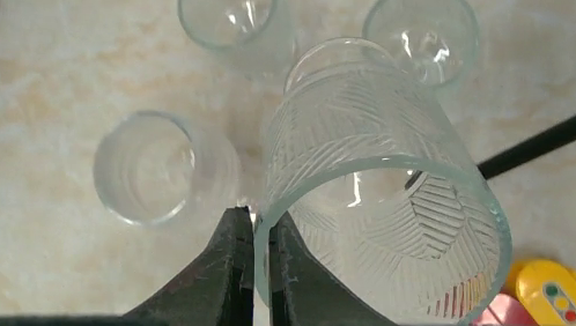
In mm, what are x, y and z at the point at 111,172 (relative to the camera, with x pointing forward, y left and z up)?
(253, 90, -5)

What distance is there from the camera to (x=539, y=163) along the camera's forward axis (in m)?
0.39

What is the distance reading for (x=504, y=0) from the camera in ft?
1.31

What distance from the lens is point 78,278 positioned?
1.465ft

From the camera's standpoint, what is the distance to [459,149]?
0.13 meters

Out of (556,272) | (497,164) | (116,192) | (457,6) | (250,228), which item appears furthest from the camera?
(556,272)

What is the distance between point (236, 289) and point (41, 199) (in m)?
0.43

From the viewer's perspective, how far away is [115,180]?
0.25 m

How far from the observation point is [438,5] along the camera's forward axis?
0.30m

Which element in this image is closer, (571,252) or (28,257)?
(571,252)

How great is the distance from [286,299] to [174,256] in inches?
14.52

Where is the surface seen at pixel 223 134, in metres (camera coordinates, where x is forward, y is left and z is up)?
(0.432, 0.056, 0.025)

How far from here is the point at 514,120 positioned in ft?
1.28

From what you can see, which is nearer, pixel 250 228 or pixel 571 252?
pixel 250 228

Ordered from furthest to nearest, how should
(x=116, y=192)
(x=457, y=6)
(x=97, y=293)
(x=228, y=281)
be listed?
1. (x=97, y=293)
2. (x=457, y=6)
3. (x=116, y=192)
4. (x=228, y=281)

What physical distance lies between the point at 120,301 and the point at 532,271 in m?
0.33

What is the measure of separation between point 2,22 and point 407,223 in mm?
482

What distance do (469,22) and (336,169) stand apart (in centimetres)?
21.7

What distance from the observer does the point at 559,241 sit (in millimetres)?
379

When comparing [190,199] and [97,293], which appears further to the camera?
[97,293]

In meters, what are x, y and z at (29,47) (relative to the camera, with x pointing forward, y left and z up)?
(0.475, 0.252, 0.112)

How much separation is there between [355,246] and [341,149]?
50 millimetres

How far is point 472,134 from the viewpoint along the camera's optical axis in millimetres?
396
